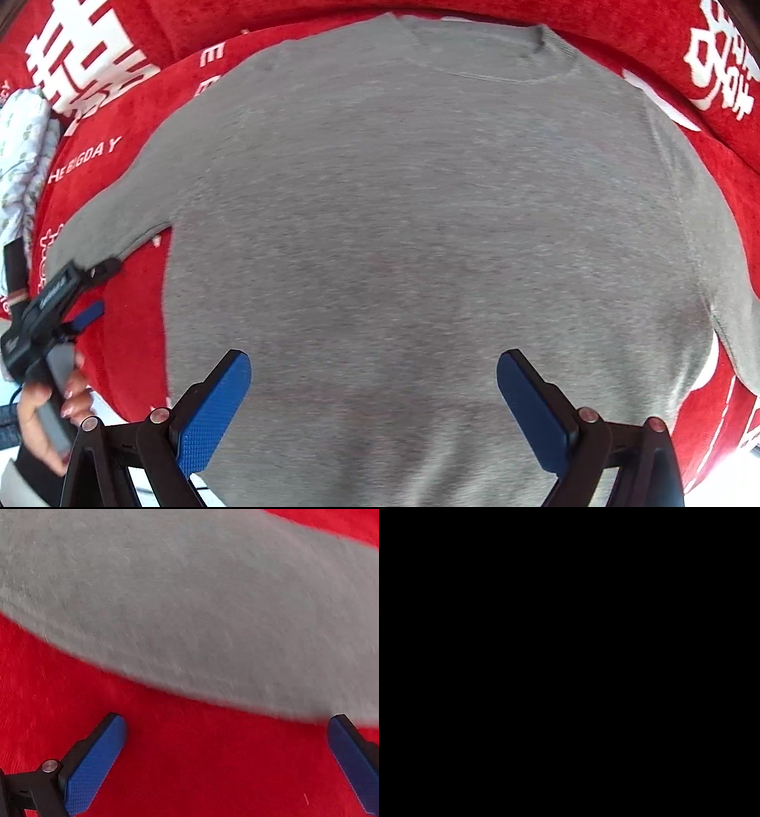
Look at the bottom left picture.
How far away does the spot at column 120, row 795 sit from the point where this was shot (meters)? 0.088 m.
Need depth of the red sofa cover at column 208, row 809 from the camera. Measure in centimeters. 8.8 cm.
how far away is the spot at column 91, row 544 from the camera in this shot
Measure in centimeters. 9.0 cm.
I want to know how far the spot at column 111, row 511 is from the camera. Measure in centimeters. 9.2 cm.
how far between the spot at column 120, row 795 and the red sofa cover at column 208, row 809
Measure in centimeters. 3.7 cm.
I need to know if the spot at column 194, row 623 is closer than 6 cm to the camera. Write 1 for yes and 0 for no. 0
